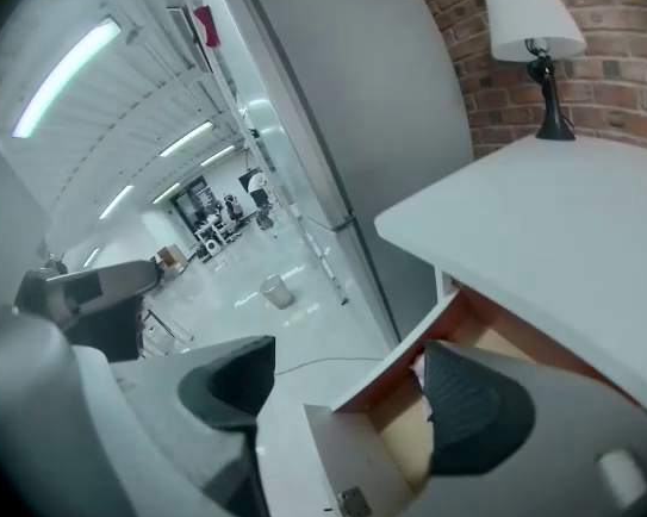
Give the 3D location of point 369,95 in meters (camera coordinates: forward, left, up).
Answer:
(0.274, -0.082, 0.322)

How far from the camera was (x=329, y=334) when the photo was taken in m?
1.019

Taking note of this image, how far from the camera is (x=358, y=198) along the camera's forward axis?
1.149 ft

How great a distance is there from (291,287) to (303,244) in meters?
0.398

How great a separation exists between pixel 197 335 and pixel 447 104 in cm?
251.8

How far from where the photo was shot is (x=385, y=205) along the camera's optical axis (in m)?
0.375

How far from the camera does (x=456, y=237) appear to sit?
4.39 inches

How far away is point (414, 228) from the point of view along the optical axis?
0.145 metres

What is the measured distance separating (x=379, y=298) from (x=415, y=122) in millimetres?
458

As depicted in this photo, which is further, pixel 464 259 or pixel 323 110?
pixel 323 110

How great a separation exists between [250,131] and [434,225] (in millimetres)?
849

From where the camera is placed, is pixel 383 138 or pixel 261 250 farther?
pixel 261 250

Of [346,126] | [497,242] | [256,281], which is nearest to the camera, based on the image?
[497,242]

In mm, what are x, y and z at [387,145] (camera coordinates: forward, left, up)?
(326, -130, 239)

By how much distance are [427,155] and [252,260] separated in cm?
273.6

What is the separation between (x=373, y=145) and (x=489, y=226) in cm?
29.9

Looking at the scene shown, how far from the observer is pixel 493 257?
8.2 centimetres

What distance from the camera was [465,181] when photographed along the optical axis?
0.171 m

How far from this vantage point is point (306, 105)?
25.6cm

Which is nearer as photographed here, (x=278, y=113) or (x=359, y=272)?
(x=278, y=113)

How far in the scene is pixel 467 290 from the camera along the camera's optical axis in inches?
8.14

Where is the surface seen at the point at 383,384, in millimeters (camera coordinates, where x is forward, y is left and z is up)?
(243, -88, -200)

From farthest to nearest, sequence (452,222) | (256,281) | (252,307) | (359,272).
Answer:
(256,281) → (252,307) → (359,272) → (452,222)
